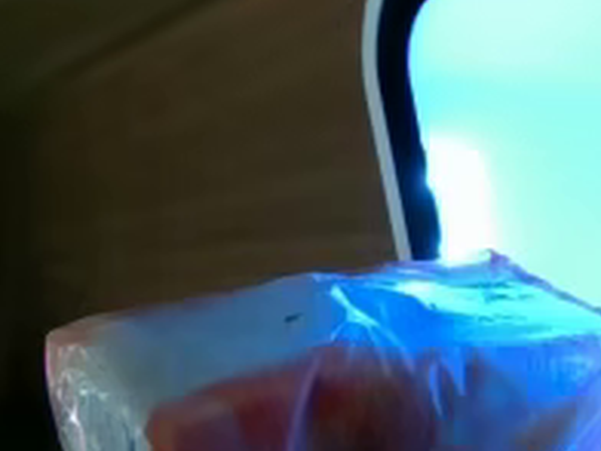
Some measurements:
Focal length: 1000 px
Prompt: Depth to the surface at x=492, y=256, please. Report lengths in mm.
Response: 118 mm

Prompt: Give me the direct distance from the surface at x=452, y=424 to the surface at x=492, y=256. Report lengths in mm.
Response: 31 mm

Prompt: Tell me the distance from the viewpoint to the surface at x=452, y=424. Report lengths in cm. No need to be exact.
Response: 9 cm

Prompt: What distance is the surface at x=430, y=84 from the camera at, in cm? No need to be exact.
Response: 13 cm

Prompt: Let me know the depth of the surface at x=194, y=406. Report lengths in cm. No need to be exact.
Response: 8 cm

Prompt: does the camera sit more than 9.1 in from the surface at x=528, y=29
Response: no

